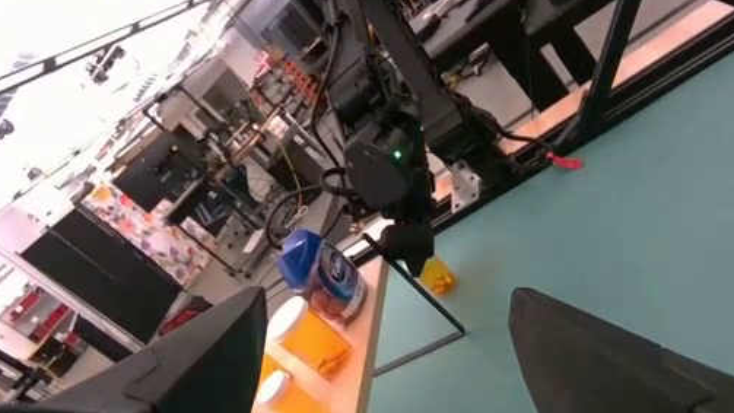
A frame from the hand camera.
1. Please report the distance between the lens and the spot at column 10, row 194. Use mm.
The spot at column 10, row 194 sits about 3633 mm away.
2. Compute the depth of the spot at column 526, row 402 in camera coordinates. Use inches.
It's about 17.0 in away.
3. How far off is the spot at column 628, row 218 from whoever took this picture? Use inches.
Roughly 20.1 in.
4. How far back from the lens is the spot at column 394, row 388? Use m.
Looks like 0.573 m.
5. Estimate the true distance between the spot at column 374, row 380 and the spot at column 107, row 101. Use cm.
It comes to 434.1 cm.
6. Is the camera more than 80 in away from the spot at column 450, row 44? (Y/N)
N
